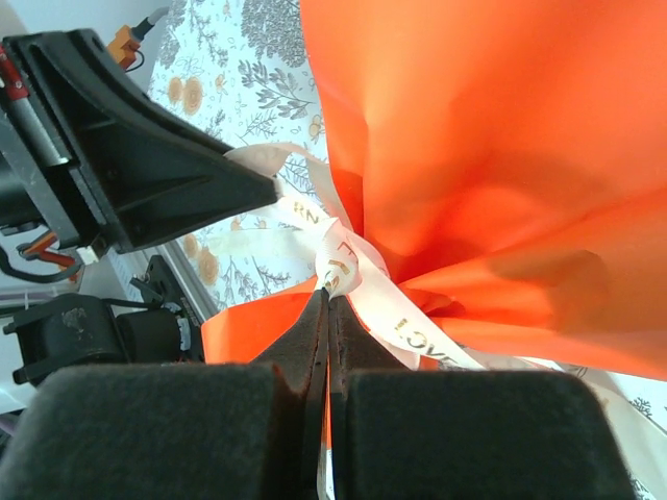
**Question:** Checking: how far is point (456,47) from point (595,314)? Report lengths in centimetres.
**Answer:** 10.8 cm

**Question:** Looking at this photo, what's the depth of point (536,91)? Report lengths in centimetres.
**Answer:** 15.3 cm

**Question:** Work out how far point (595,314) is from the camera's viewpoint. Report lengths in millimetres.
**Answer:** 144 mm

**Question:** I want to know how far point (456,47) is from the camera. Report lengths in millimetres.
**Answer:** 147 mm

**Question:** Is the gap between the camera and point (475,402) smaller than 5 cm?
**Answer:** yes

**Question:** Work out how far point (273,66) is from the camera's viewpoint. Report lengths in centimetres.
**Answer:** 34.3 cm

